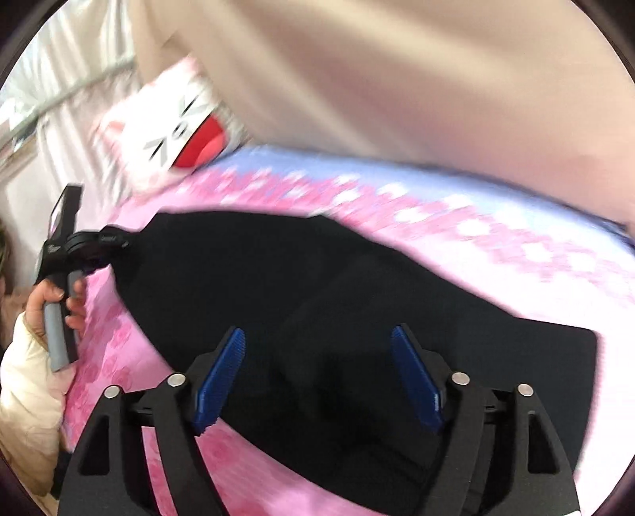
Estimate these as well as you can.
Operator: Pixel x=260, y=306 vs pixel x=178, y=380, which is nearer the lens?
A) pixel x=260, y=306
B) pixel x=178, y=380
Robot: B
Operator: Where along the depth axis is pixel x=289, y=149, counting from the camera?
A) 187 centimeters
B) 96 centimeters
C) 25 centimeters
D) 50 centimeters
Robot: D
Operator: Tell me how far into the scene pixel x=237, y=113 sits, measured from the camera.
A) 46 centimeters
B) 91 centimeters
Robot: A
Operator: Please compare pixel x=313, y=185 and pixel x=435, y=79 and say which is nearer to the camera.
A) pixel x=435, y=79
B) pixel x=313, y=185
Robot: A
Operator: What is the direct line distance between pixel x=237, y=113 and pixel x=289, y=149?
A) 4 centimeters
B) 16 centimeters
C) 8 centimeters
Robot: B
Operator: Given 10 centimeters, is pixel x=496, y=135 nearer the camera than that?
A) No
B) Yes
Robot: A
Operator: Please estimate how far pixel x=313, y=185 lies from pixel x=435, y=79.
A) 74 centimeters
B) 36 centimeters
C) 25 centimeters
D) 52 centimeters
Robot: C
